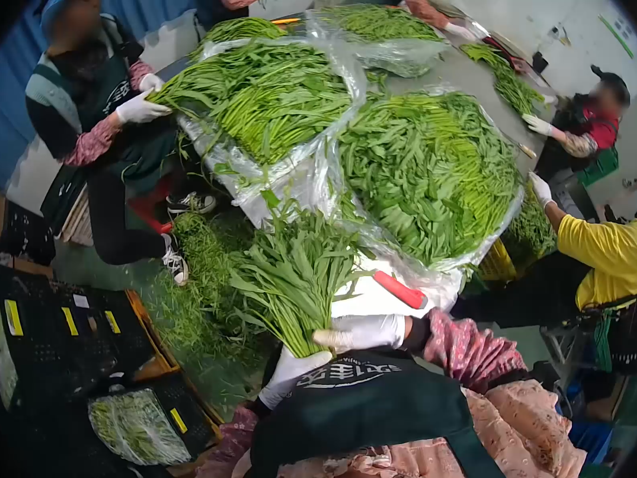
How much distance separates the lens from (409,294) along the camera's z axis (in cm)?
49.0

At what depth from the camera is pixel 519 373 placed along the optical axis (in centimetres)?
21.3

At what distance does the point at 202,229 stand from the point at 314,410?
1000 mm

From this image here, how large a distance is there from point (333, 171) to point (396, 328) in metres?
0.364

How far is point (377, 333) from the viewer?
30.7cm

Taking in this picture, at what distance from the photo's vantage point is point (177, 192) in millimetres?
892

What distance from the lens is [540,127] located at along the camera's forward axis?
0.666 m

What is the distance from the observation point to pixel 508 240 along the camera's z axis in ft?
2.806

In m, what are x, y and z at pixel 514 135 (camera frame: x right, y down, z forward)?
(0.901, -0.481, 0.787)

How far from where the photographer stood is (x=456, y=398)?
0.629 feet

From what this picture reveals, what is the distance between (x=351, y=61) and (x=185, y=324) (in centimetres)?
131.4

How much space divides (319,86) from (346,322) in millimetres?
548

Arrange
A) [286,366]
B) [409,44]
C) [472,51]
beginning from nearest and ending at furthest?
[286,366] < [409,44] < [472,51]

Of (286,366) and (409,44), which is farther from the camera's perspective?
(409,44)

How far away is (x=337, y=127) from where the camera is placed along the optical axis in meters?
0.524

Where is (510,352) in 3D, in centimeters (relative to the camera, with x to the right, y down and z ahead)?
(28.6, 17.0, 25.4)

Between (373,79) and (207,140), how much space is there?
1.817ft

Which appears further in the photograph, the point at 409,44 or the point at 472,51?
the point at 472,51

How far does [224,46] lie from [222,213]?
744 millimetres

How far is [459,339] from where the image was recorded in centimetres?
29.3

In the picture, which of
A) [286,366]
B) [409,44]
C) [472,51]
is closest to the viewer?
[286,366]

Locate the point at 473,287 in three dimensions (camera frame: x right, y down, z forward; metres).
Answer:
(0.785, 0.244, 1.050)
